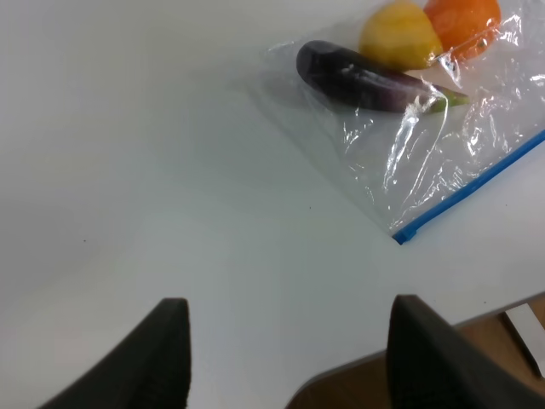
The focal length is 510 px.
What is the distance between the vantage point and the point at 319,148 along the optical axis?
0.49m

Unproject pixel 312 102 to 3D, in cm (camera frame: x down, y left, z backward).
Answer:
(-10.6, -3.6, -52.3)

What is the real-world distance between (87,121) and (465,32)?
377 mm

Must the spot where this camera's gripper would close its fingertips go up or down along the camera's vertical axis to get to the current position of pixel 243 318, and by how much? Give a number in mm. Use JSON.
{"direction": "down", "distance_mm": 54}

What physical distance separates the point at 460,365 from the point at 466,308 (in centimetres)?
1.2

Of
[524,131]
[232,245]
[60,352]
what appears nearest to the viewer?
[60,352]

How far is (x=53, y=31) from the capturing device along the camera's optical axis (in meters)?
0.55

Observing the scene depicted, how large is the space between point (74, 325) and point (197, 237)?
113mm

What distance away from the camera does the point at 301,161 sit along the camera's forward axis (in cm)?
48.3

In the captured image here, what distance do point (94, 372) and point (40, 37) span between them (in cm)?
53.4

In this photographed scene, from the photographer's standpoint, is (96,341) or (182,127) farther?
(182,127)

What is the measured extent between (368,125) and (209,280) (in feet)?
0.74

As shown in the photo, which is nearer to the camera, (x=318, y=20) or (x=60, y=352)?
(x=60, y=352)

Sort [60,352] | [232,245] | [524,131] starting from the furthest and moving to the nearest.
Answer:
[524,131] → [232,245] → [60,352]

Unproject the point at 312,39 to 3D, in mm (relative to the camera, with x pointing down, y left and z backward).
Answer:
(-184, -38, -569)

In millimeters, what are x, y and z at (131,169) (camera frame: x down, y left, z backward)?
(-33, 130, -461)

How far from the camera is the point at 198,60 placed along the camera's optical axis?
1.781 ft

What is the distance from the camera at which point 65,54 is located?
53.3cm

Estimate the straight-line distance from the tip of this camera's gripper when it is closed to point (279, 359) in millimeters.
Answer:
263

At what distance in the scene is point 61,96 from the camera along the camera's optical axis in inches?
19.71

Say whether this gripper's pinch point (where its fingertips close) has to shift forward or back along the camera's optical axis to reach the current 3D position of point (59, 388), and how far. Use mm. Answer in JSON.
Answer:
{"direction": "back", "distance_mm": 39}

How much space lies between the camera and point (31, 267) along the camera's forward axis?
0.40 metres

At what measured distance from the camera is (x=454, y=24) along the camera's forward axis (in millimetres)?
510

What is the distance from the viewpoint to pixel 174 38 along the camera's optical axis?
559 mm

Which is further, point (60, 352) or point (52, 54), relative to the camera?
point (52, 54)

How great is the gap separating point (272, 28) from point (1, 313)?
0.39m

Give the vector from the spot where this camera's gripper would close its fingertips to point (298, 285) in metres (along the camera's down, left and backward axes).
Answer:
(0.032, -0.013, -0.286)
